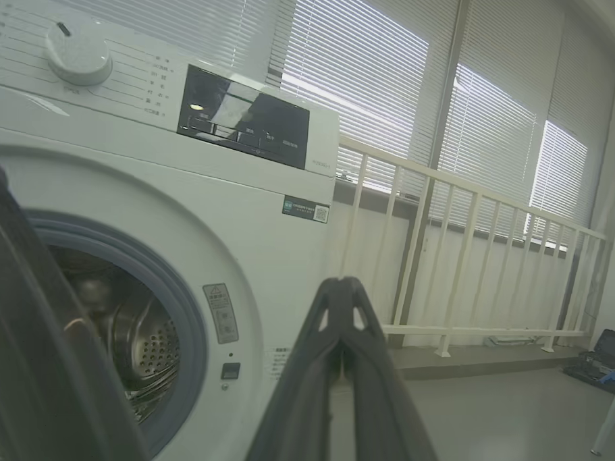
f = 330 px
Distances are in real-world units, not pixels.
the point at x=505, y=394 / the point at x=120, y=196 distance - 1.82 meters
camera range to the point at x=248, y=208 - 0.42 meters
lens-to-point at x=557, y=106 distance - 1.98 meters
deeper of the point at x=606, y=266 and the point at x=368, y=124 - The point at x=606, y=266
depth of the point at x=505, y=394 - 1.49 meters
the point at x=479, y=400 observed depth - 1.40 meters
